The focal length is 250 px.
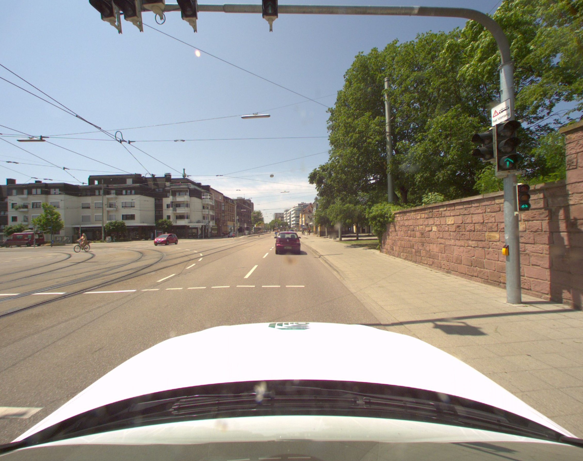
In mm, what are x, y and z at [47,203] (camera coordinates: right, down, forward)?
(-50811, -5640, 50930)

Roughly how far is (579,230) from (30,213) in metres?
74.8

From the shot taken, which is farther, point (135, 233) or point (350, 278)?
point (135, 233)

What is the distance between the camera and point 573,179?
4156 mm

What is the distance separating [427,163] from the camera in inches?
456

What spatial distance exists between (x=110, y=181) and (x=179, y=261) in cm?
5747

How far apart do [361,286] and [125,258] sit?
16587mm

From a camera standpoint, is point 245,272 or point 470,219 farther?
point 245,272

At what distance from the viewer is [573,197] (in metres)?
4.16

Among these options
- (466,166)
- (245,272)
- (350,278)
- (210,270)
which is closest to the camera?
(350,278)

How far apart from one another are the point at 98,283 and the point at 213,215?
212ft

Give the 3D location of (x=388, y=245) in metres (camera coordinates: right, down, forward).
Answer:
(4.61, 0.70, 12.06)

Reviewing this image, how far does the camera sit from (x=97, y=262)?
49.4 feet

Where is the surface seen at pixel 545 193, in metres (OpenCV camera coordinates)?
(4.59, -0.66, 4.66)

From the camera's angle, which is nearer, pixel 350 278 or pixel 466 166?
pixel 350 278

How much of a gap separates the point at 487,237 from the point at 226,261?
10909 mm

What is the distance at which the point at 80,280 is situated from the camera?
8.90m

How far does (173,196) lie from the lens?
58.8 metres

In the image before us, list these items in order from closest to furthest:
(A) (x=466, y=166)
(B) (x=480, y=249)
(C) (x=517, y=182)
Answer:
1. (C) (x=517, y=182)
2. (B) (x=480, y=249)
3. (A) (x=466, y=166)

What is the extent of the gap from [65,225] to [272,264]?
61474 mm

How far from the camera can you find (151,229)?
59291 mm

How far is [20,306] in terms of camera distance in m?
5.67

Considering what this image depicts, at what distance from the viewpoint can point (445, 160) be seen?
36.0 ft
